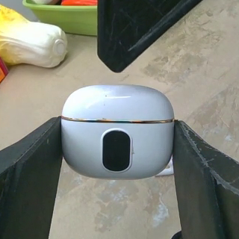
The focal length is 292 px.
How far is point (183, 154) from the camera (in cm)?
11.6
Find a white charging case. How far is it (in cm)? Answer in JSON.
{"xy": [117, 132], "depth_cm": 12.8}
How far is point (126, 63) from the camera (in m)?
0.12
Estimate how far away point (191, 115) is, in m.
0.36
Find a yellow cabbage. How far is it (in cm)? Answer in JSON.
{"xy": [12, 39], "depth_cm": 51.7}
